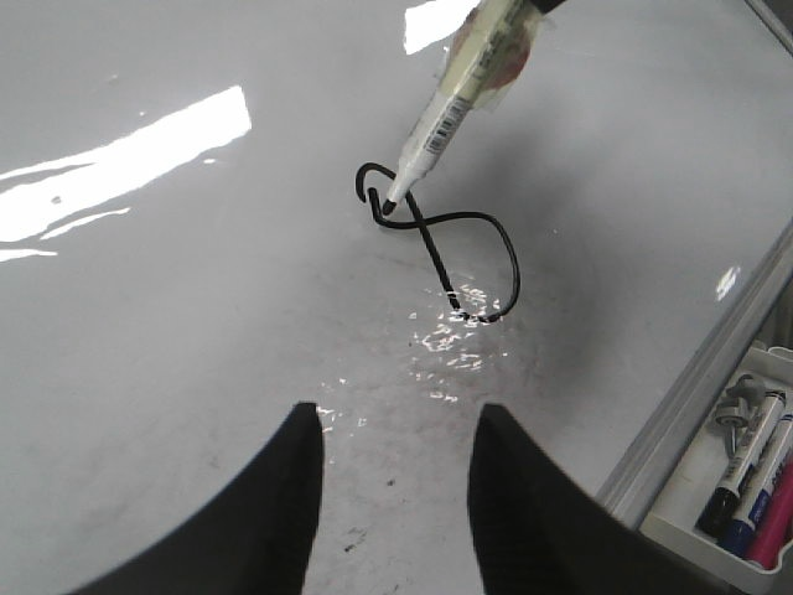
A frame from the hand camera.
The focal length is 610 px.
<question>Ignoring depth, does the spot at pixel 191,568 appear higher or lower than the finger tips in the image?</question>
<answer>lower</answer>
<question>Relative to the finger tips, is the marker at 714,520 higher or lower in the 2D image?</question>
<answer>lower</answer>
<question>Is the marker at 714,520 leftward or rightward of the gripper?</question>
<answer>right</answer>
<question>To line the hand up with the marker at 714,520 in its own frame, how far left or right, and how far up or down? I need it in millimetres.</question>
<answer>right: 216, down: 228</answer>
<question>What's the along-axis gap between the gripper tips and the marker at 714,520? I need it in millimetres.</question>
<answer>229</answer>
